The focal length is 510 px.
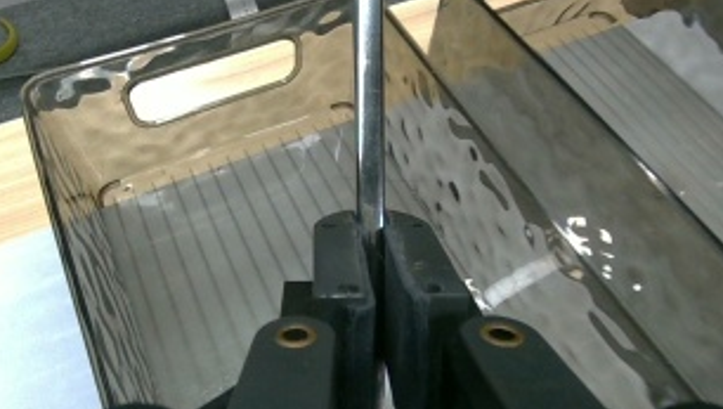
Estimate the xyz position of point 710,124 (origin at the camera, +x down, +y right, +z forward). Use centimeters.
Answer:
(-4.7, 20.3, 31.3)

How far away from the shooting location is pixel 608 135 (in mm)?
205

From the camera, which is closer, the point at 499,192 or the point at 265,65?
the point at 499,192

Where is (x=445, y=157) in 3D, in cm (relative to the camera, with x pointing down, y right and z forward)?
(-2.1, 3.6, 22.8)

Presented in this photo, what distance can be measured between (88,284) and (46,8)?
144.6 cm

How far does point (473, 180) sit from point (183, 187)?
143 mm

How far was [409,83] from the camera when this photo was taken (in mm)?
235

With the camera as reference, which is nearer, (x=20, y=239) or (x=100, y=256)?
(x=100, y=256)

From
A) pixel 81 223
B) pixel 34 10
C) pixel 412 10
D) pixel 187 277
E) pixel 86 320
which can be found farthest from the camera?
pixel 34 10

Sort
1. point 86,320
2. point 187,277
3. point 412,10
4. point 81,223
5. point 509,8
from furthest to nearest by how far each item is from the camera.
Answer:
1. point 412,10
2. point 509,8
3. point 187,277
4. point 81,223
5. point 86,320

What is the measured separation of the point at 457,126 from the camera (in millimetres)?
213

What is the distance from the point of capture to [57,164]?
7.83 inches

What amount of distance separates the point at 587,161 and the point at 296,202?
13.3 centimetres

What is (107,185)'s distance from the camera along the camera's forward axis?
0.832 ft

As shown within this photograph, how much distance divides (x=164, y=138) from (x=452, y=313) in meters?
0.21

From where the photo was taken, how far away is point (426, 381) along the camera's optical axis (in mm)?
79

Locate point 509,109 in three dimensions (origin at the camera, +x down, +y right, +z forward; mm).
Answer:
(-45, 70, 251)

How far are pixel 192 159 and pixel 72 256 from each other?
0.12m

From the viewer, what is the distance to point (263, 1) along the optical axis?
135.3cm

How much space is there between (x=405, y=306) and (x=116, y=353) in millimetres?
123

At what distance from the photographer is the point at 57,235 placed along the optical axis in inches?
6.12

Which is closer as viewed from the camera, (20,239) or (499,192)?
(499,192)

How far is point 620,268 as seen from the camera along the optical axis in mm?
223
